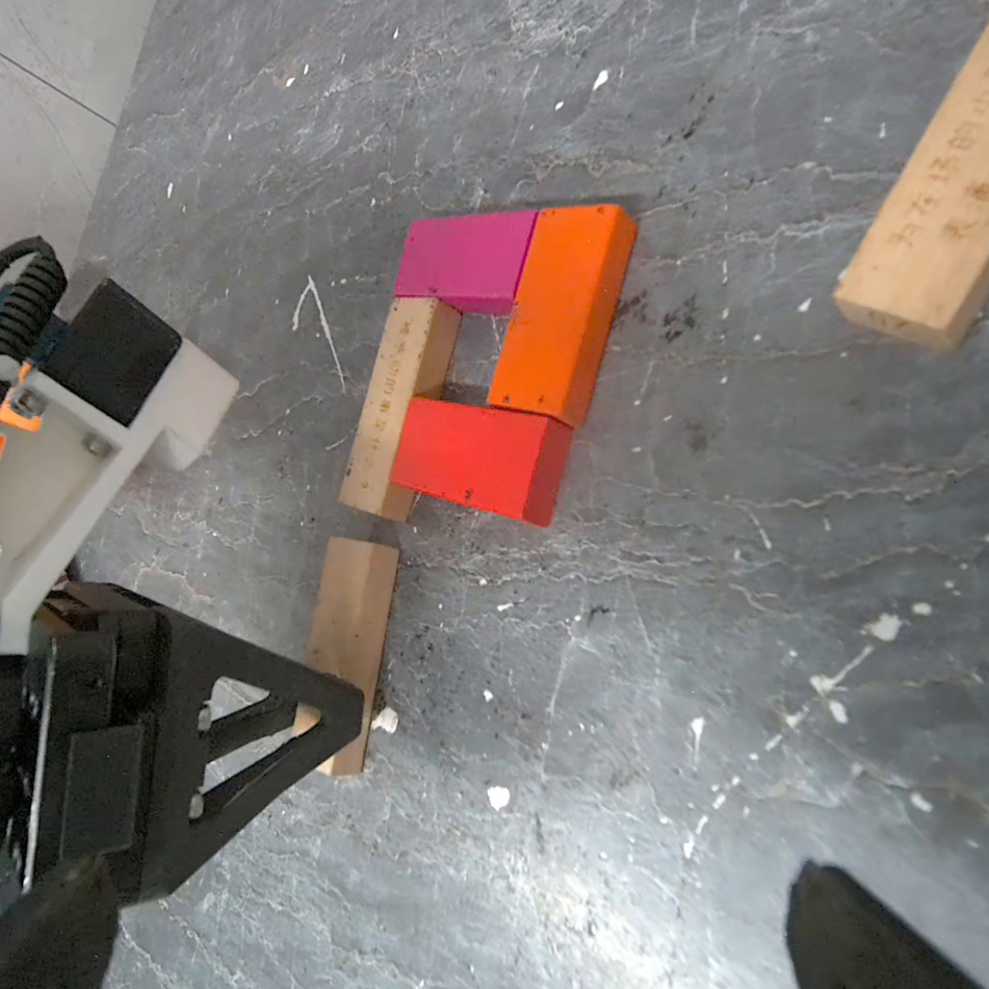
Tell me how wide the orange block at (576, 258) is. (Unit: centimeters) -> 3 cm.
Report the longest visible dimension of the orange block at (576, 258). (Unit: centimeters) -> 6 cm.
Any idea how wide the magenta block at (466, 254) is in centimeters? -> 3 cm.
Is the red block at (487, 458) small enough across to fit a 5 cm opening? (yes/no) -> Yes.
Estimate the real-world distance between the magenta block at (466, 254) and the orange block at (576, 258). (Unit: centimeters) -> 5 cm.
